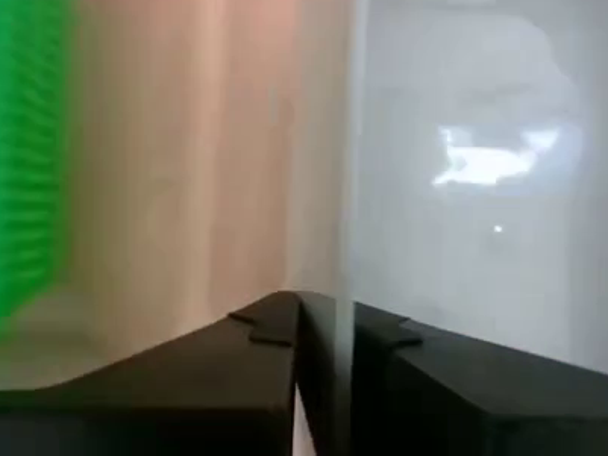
Give the 3D distance separating the spot at (x=590, y=38) and the spot at (x=202, y=78). About 153 mm.
Estimate the distance from the camera to the spot at (x=593, y=82). About 199 mm.
What is the depth value of the spot at (x=115, y=203)? About 202 mm.
The spot at (x=202, y=78) — depth? About 202 mm.
Estimate how far from the lens the spot at (x=445, y=291) is. About 193 mm.
I'd like the distance from the camera to the spot at (x=264, y=161). About 201 mm.
Please report the distance between the lens and the spot at (x=590, y=38). About 199 mm.
What is the distance between the camera and the spot at (x=270, y=200)? About 201 mm.
